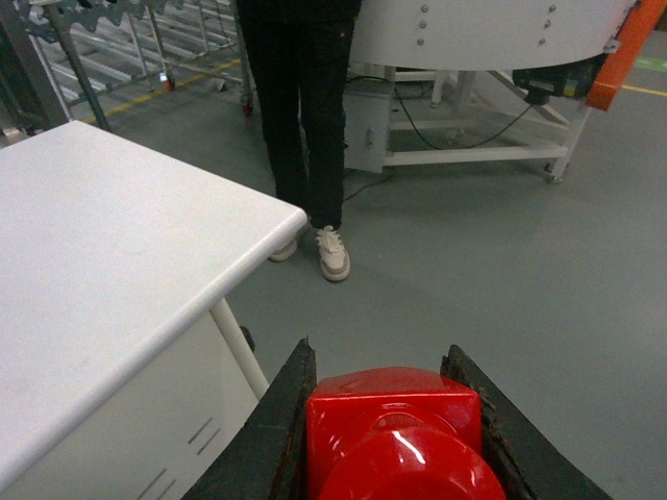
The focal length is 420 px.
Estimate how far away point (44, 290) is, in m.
0.42
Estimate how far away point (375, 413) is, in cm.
7.3
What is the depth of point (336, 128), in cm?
125.4
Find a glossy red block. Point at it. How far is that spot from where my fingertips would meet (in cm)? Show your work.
Where the fingertips would meet: at (376, 356), depth ~ 10.1 cm
Glossy red block: at (394, 432), depth ~ 6.4 cm
Ahead = object depth - fingertip depth = 6.4 - 10.1 = -3.7 cm
Right of the fingertips ~ -0.1 cm
Down from the fingertips ~ 0.3 cm
Straight-line distance = sqrt(ahead**2 + right**2 + down**2) = sqrt((-3.7)**2 + (-0.1)**2 + 0.3**2) = 3.7 cm
